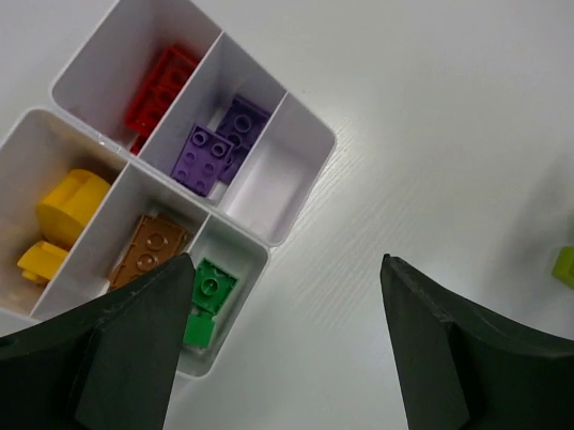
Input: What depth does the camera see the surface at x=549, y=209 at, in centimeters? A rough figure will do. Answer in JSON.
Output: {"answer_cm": 40}
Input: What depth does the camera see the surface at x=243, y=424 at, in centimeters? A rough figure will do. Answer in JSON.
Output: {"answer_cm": 33}
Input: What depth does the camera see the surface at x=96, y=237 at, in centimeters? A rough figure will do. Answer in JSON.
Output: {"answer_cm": 24}
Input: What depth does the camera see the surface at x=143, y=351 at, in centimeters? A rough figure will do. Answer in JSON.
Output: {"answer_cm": 11}
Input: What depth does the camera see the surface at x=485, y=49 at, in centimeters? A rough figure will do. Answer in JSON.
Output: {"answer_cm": 42}
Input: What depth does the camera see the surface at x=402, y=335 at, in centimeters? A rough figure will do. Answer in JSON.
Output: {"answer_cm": 12}
